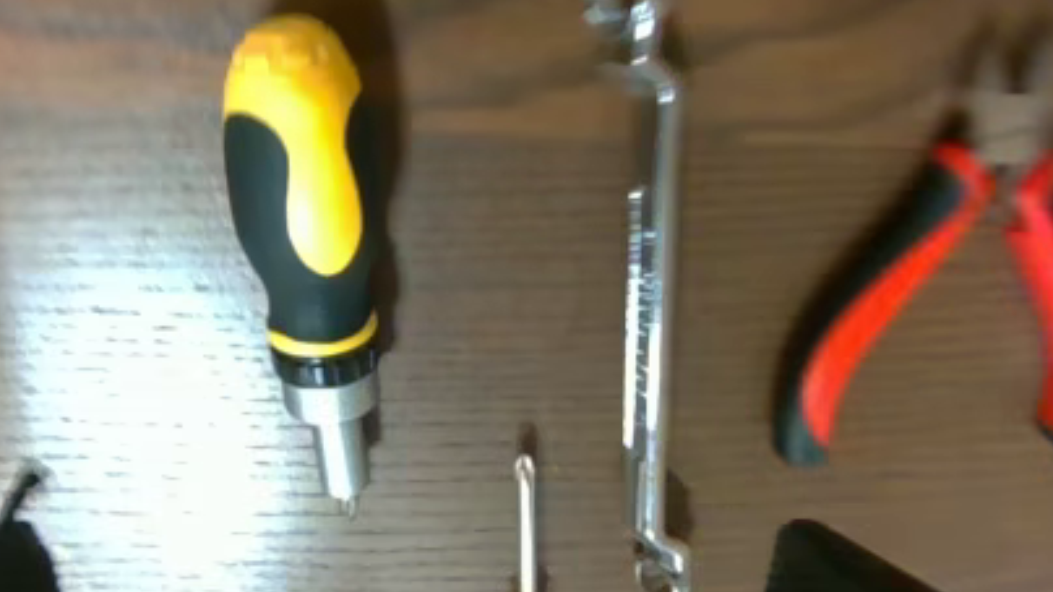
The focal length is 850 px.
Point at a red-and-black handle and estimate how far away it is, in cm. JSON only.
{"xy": [942, 207], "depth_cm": 18.5}
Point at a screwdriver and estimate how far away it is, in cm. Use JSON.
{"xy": [298, 131], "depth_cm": 15.6}
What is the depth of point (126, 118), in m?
0.185
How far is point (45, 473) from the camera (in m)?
0.217
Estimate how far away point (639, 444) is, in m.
0.216
